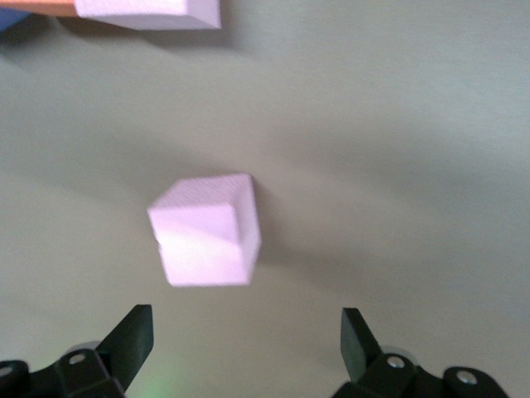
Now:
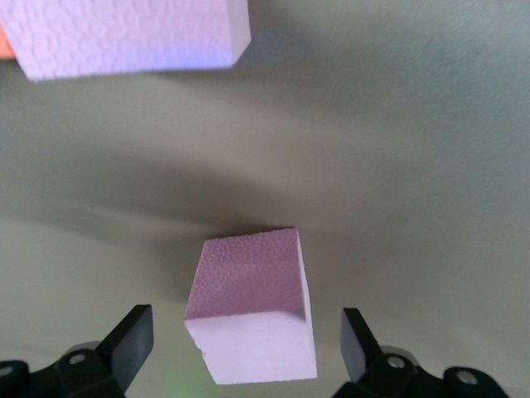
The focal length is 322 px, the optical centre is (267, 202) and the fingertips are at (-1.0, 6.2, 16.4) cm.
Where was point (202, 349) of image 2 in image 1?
[160, 242]
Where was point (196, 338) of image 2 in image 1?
[157, 231]
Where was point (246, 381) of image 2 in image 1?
[192, 282]
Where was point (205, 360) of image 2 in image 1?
[162, 256]
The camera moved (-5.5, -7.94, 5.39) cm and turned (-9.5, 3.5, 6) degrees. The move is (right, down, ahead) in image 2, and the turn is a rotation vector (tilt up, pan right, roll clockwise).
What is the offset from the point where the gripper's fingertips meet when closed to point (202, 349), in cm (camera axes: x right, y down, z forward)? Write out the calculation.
Match in image 1: (160, 242)
Lens distortion: small
Without the rotation = (160, 242) rotated by (9.5, -3.5, -6) degrees = (141, 201)
Shift in y = 201 − 349 = -148 px
Pixels from centre = 201 − 202 = -1 px
Depth = (focal length × move down − pixels from centre × move ahead) ÷ shift = (322 × (-7.94) − (-1) × 5.39) ÷ (-148) = (-2556.68 − (-5.39)) ÷ (-148) = -2551.29 ÷ (-148) = 17.2 cm
Right of the camera = (x − centre x) × depth ÷ focal length = (202 − 267) × 17.2 ÷ 322 = -3.5 cm
Down from the camera = (y − centre y) × depth ÷ focal length = (349 − 202) × 17.2 ÷ 322 = 7.9 cm
From the fingertips = (right, down, depth) − fingertips = (-3.5, 7.9, 17.2) − (-1.0, 6.2, 16.4) = (-2.5, 1.7, 0.8) cm
Would the fingertips close on that exact spot? maybe
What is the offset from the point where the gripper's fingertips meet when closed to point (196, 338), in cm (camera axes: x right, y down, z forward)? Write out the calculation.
Match in image 1: (157, 231)
Lens distortion: small
Without the rotation = (157, 231) rotated by (9.5, -3.5, -6) degrees = (136, 190)
Shift in y = 190 − 338 = -148 px
Pixels from centre = 190 − 202 = -12 px
Depth = (focal length × move down − pixels from centre × move ahead) ÷ shift = (322 × (-7.94) − (-12) × 5.39) ÷ (-148) = (-2556.68 − (-64.68)) ÷ (-148) = -2492 ÷ (-148) = 16.8 cm
Right of the camera = (x − centre x) × depth ÷ focal length = (196 − 267) × 16.8 ÷ 322 = -3.7 cm
Down from the camera = (y − centre y) × depth ÷ focal length = (338 − 202) × 16.8 ÷ 322 = 7.1 cm
From the fingertips = (right, down, depth) − fingertips = (-3.7, 7.1, 16.8) − (-1.0, 6.2, 16.4) = (-2.7, 0.9, 0.4) cm
Would the fingertips close on that exact spot? maybe
